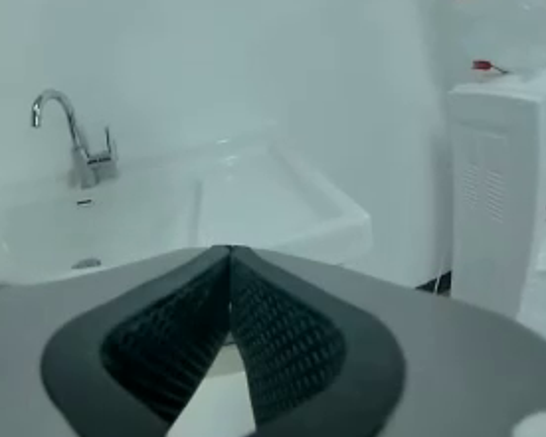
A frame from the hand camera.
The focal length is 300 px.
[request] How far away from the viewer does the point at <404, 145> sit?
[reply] about 90.9 centimeters
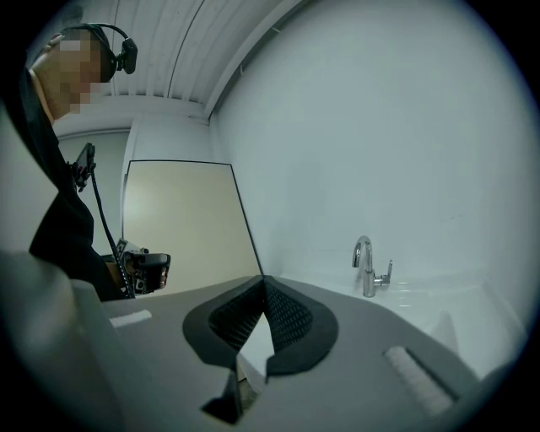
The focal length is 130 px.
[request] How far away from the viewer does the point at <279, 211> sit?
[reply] about 81.2 centimeters
